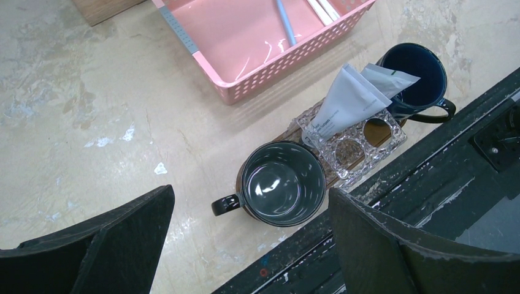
Lateral offset, tool tip to the dark blue mug located at (408, 58)? Answer: Just about 20.3cm to the right.
Please say distance from gripper finger tip until the basket located at (230, 32). Answer: Around 36.4cm, I'd say.
